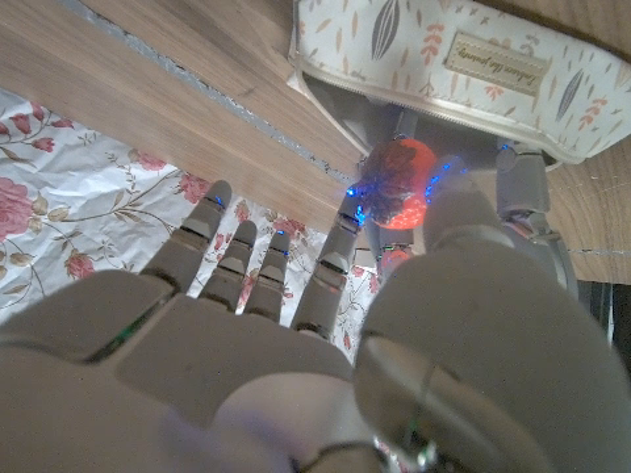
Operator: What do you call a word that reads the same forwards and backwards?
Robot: A palindrome
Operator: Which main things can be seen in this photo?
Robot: Robot hands, a patterned zip pouch, a reddish-orange round object, floral sheeting, a wooden surface
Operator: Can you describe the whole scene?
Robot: Grey robotic hands with jointed fingers reach across a wooden surface, with small blue lights glinting near the fingertips. A reddish-orange round object is held between the fingers beside an open pale pouch with a leaf pattern. White sheeting with pink flowers lies on the left.
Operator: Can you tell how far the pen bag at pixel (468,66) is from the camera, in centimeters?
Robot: Around 16.4cm
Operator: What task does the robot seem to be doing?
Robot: Moving a round object into or out of a pouch
